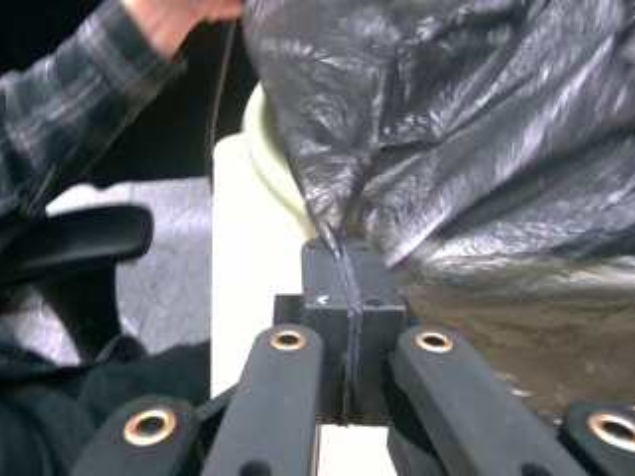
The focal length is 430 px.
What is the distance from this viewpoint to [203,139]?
4.215 ft

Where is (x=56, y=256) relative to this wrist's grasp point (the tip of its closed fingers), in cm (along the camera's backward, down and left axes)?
(-30.7, 1.3, 26.6)

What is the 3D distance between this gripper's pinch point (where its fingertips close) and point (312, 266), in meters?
0.015

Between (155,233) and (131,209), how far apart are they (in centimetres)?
109.8

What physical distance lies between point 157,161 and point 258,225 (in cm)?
103.6

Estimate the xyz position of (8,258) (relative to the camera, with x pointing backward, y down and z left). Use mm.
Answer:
(-418, 21, 314)

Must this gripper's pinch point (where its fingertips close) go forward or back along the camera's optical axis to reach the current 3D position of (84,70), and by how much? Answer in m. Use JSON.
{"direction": "forward", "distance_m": 0.253}

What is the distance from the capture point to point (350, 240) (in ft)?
0.396

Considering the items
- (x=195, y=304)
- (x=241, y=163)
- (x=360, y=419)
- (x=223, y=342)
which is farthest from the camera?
(x=195, y=304)

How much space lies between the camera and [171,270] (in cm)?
135.7

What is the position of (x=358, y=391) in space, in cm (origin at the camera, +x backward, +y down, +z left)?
(-8.6, 3.0, -0.8)

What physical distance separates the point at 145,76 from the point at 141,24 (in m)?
0.043

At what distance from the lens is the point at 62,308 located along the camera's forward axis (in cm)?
49.3

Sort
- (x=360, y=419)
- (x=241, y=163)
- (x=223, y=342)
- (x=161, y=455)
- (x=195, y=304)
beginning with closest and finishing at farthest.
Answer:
(x=161, y=455)
(x=360, y=419)
(x=223, y=342)
(x=241, y=163)
(x=195, y=304)

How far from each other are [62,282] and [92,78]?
0.749 ft

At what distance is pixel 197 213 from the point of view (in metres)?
1.558

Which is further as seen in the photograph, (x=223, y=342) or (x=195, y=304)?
(x=195, y=304)

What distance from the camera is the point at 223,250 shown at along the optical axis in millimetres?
404

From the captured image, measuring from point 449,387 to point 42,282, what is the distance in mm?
506

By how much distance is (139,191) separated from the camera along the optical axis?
5.559 ft

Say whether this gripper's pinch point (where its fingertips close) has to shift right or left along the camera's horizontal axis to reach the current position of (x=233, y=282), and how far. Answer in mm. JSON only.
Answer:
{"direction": "left", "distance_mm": 76}

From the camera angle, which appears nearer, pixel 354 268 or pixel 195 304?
pixel 354 268

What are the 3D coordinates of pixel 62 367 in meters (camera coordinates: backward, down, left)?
(-0.409, 0.128, 0.252)

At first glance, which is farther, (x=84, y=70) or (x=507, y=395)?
(x=84, y=70)

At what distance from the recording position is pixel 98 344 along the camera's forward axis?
0.541m

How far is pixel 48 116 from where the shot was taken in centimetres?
37.7
